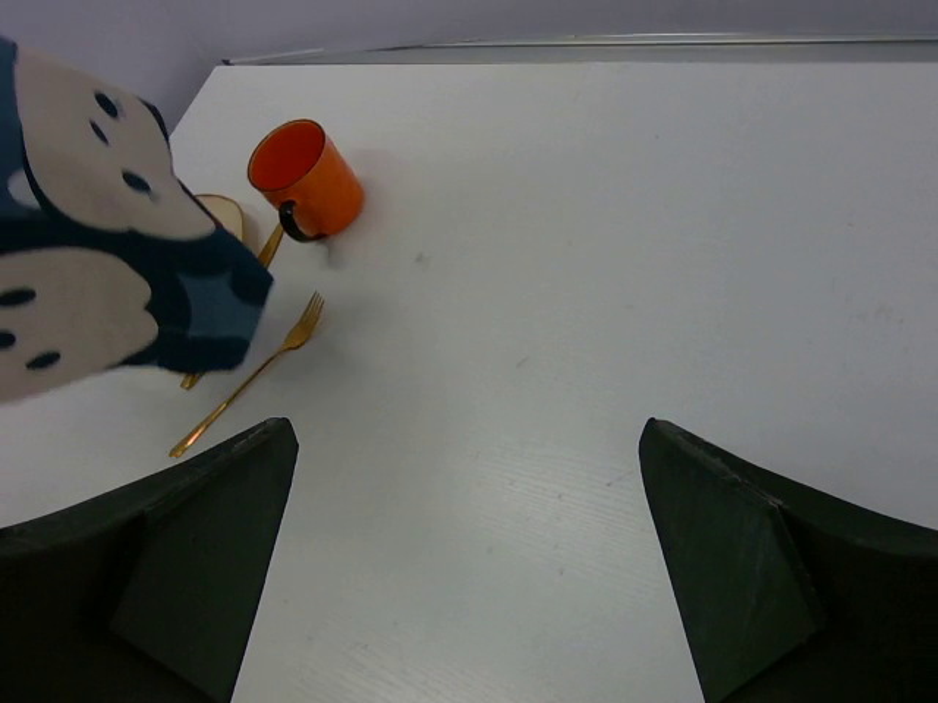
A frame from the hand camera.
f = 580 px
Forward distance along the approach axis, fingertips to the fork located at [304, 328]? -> About 30.0 centimetres.
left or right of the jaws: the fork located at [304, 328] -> Left.
